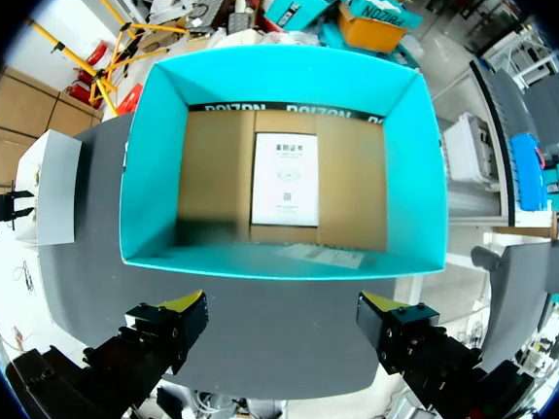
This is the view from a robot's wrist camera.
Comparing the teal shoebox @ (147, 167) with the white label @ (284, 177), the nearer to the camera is the teal shoebox.
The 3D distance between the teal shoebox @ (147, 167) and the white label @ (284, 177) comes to 22.2 centimeters.
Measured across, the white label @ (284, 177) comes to 11.2 centimeters.
